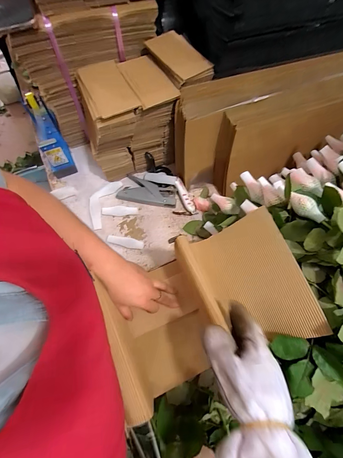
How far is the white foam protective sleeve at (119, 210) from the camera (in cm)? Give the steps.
Edges: (101, 211), (138, 211)
Actual size ≈ 9.7 cm
Apparent size = 138 - 101 = 37 px
Focal length ≈ 230 px
Distance = focal length · actual size / apparent size = 230 · 9.7 / 37 = 60.3 cm
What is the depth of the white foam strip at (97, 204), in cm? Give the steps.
Edges: (119, 181), (94, 230)
Actual size ≈ 14.6 cm
Apparent size = √((119 - 94)² + (230 - 181)²) = 55 px
Distance = focal length · actual size / apparent size = 230 · 14.6 / 55 = 61.1 cm
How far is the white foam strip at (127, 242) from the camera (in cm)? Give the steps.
Edges: (106, 239), (144, 245)
Actual size ≈ 9.5 cm
Apparent size = √((144 - 106)² + (245 - 239)²) = 38 px
Distance = focal length · actual size / apparent size = 230 · 9.5 / 38 = 57.5 cm
